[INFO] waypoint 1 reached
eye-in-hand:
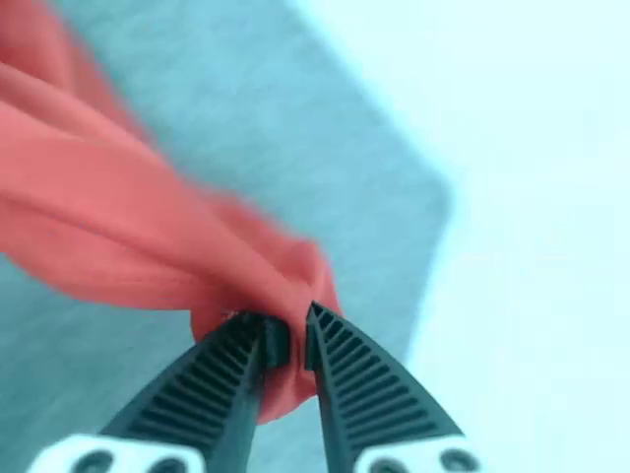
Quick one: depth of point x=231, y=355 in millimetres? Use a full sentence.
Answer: Measured from the camera, point x=231, y=355 is 106 mm away.
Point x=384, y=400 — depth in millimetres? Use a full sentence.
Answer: Point x=384, y=400 is at a depth of 90 mm.
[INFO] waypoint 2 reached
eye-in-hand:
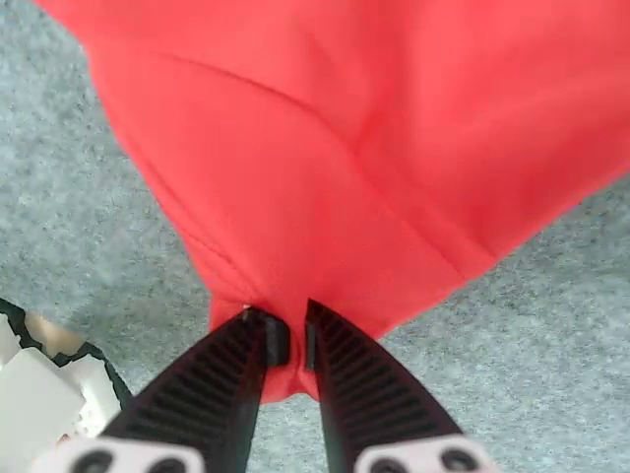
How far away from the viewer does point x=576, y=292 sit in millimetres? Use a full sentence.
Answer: Point x=576, y=292 appears at a camera distance of 188 mm.
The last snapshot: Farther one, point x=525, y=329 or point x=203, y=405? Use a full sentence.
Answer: From the camera's viewpoint, the farther of point x=525, y=329 and point x=203, y=405 is point x=525, y=329.
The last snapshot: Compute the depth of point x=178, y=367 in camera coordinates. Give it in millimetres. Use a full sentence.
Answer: Along the camera's viewing axis, point x=178, y=367 is 98 mm out.
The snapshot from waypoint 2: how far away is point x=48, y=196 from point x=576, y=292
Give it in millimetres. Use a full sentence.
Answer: The actual distance between point x=576, y=292 and point x=48, y=196 is close to 228 mm.
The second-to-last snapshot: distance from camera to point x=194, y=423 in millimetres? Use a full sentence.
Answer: The distance between the lens and point x=194, y=423 is 83 mm.
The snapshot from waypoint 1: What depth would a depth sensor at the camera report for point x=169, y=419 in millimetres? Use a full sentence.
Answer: From where the picture was taken, point x=169, y=419 is about 84 mm away.
